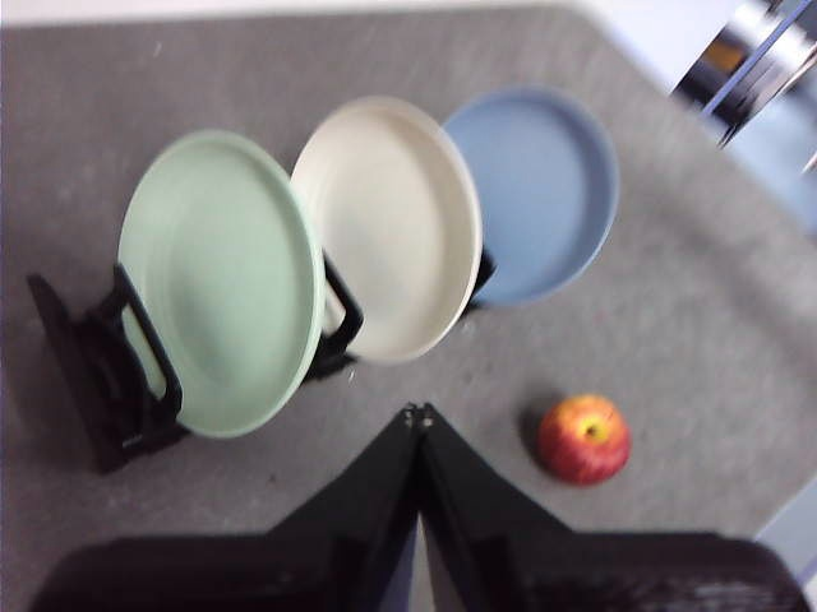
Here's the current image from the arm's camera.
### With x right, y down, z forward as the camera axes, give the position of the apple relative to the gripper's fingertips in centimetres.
[13.6, 7.9, 34.8]

